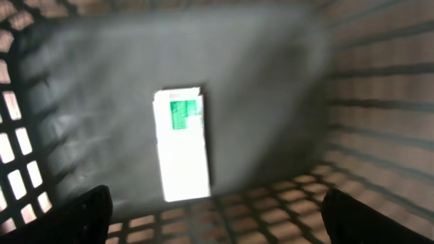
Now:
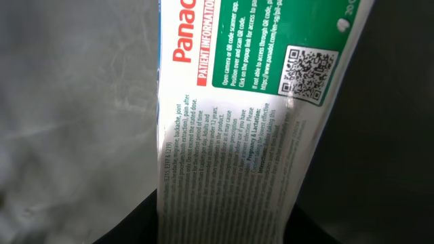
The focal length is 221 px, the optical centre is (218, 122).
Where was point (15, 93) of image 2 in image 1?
[95, 126]
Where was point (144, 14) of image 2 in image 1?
[147, 103]
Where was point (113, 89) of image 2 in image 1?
[133, 126]
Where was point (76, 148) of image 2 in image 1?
[113, 147]
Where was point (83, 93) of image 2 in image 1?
[121, 127]
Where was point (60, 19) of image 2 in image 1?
[119, 103]
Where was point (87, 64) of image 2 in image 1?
[125, 117]
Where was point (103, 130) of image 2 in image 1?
[126, 140]
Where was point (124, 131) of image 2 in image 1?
[134, 140]
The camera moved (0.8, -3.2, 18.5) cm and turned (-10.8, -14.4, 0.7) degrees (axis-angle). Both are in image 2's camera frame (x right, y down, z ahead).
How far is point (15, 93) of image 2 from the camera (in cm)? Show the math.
In image 1: (95, 126)
Lens distortion: small
Corrected for the turn = (95, 126) rotated by (10.8, 14.4, -0.7) degrees = (159, 86)
Parallax in x = 159 - 15 = 144 px
Pixels from centre = 159 - 218 = -59 px
Depth = (focal length × move right - pixels from centre × move ahead) / parallax = (221 × 0.8 - (-59) × 18.5) / 144 = (176.8 - (-1091.5)) / 144 = 1268.3 / 144 = 8.8 cm
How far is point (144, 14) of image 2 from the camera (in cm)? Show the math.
In image 1: (147, 103)
Lens distortion: small
Corrected for the turn = (147, 103) rotated by (10.8, 14.4, -0.7) degrees = (203, 62)
Parallax in x = 203 - 144 = 59 px
Pixels from centre = 203 - 218 = -15 px
Depth = (focal length × move right - pixels from centre × move ahead) / parallax = (221 × 0.8 - (-15) × 18.5) / 59 = (176.8 - (-277.5)) / 59 = 454.3 / 59 = 7.7 cm
